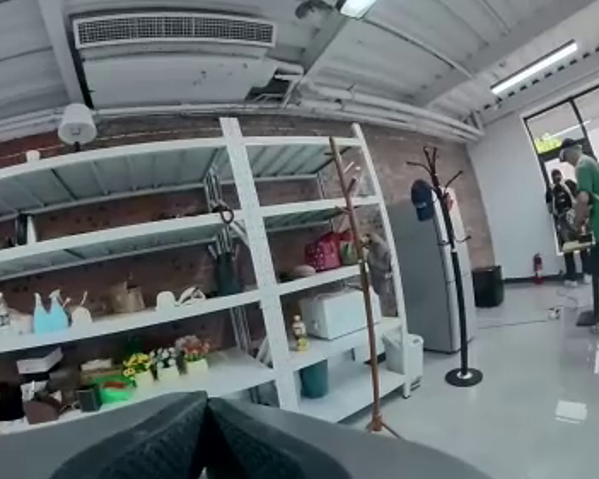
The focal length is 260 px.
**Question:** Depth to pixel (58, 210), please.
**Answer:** The camera is 1.29 m from pixel (58, 210).

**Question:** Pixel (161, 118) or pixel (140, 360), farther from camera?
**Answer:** Pixel (161, 118) is farther.

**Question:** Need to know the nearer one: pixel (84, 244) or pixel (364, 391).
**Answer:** Pixel (84, 244).

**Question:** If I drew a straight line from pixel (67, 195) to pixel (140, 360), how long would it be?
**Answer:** roughly 1.18 m

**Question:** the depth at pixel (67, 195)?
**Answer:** It's 1.22 m away.

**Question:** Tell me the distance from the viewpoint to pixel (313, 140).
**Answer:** Its depth is about 1.67 m.

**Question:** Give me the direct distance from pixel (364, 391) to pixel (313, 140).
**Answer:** Estimated: 1.70 m.

